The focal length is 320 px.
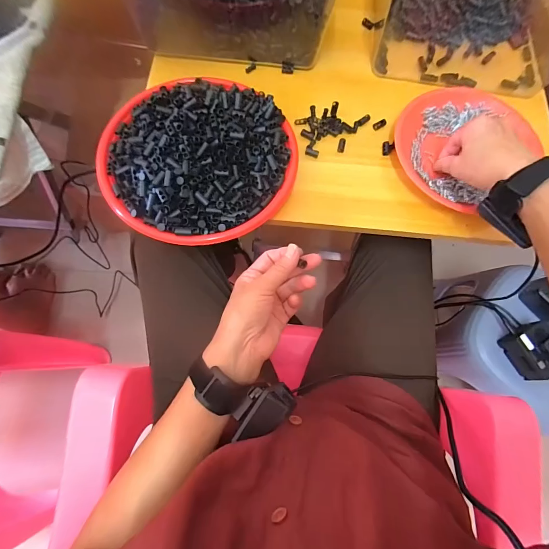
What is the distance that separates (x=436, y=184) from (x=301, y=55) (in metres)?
0.270

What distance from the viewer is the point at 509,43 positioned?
19.82 inches

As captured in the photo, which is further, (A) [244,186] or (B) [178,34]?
(B) [178,34]

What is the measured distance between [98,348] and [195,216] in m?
0.607

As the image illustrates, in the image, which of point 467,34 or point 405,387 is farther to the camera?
point 467,34

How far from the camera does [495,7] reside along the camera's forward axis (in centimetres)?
50.0

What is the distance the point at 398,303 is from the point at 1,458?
104.3 cm

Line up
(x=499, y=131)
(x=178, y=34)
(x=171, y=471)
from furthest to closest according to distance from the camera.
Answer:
(x=178, y=34) > (x=499, y=131) > (x=171, y=471)

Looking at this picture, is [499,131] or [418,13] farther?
[418,13]

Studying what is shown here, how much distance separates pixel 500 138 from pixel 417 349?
0.920 ft

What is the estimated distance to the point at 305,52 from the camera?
0.454 metres

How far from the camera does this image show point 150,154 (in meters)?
0.369

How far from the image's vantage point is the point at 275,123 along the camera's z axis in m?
0.396

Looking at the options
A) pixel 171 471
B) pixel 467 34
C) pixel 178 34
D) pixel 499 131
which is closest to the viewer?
pixel 171 471

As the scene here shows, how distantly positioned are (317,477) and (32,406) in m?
0.942

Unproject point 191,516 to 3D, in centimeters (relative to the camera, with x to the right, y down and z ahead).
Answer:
(-5.7, 16.6, 21.7)

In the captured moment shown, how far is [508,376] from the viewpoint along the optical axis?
0.558m

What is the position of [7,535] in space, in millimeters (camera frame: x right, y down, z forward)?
(-487, 475, 577)

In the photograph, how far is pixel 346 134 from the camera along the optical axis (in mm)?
442

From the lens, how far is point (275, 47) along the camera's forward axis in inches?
17.63

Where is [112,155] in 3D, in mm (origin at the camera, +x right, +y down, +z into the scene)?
(-196, -144, 383)

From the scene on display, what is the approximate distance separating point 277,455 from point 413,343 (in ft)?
0.884

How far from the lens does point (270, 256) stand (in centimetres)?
35.2
